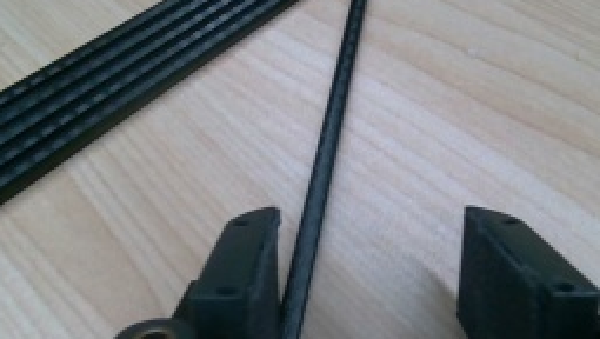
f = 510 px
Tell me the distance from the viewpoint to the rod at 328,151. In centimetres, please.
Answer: ~12.8cm
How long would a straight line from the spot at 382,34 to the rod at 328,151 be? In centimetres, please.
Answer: ~4.6cm
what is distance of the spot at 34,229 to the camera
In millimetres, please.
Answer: ~120mm
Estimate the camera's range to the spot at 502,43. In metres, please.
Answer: ~0.150m
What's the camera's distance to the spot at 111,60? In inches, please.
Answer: ~5.7in
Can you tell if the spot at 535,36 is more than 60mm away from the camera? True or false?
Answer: True
